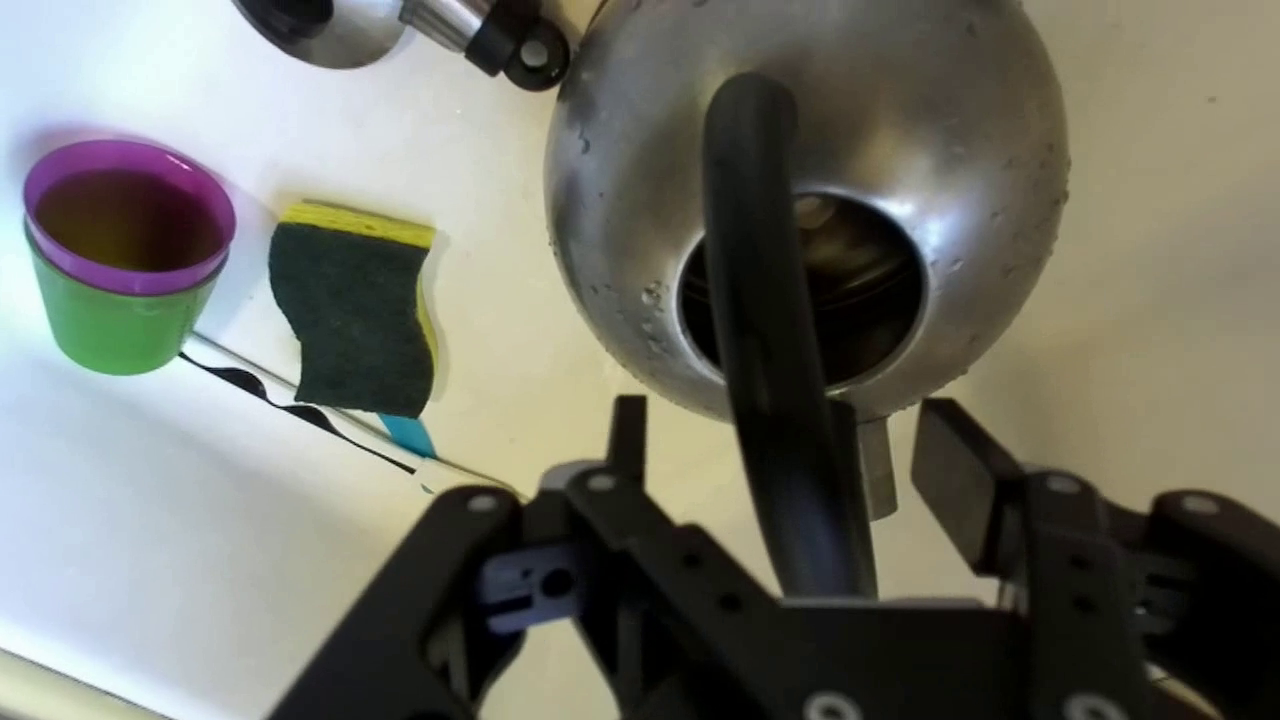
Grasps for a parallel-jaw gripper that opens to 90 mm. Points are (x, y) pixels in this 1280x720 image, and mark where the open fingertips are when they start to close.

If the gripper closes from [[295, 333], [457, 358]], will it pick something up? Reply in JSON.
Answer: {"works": true}

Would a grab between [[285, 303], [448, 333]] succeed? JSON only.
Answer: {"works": true}

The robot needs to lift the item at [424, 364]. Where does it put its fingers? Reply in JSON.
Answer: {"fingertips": [[293, 349], [453, 362]]}

